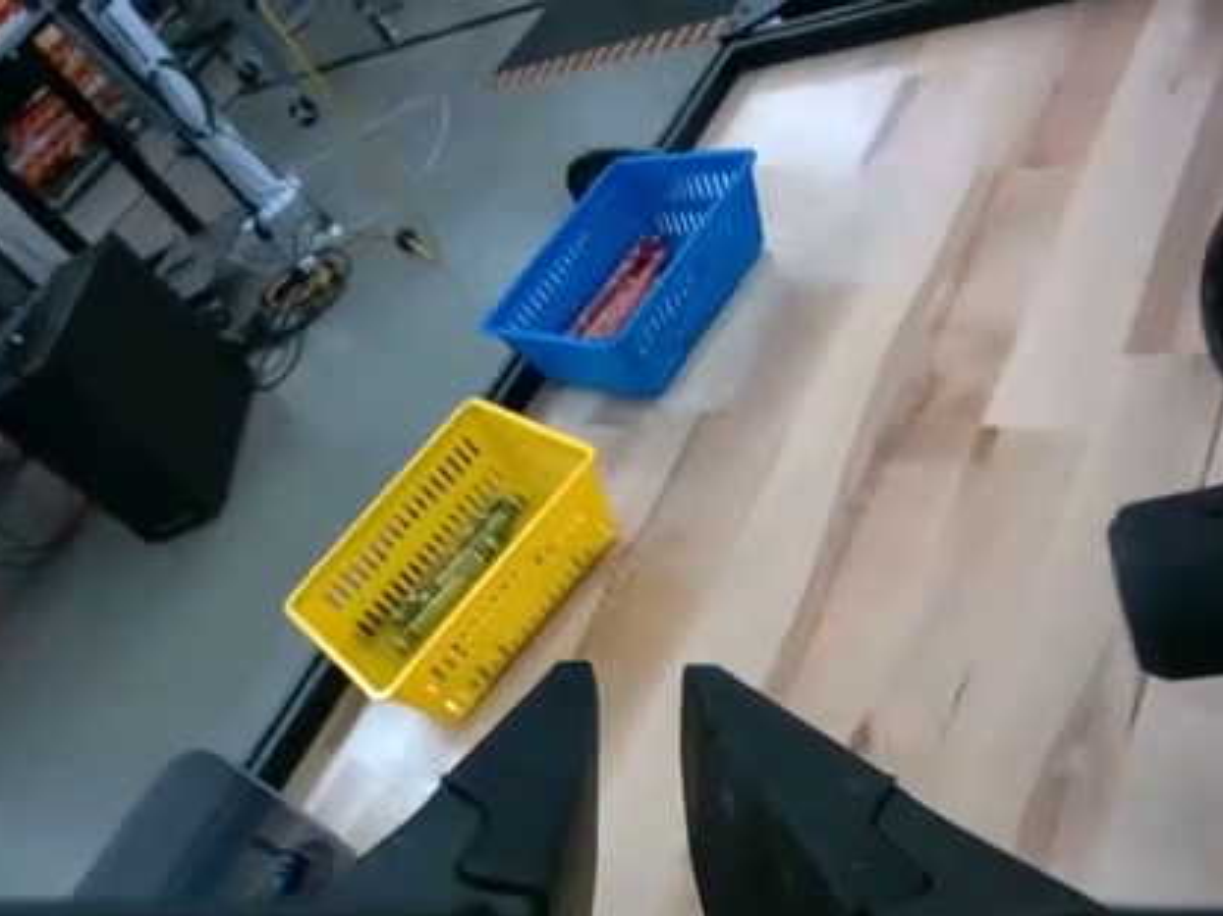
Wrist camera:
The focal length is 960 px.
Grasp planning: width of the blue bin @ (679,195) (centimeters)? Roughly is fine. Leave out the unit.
16
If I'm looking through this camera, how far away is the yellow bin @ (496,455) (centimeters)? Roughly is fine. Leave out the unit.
53
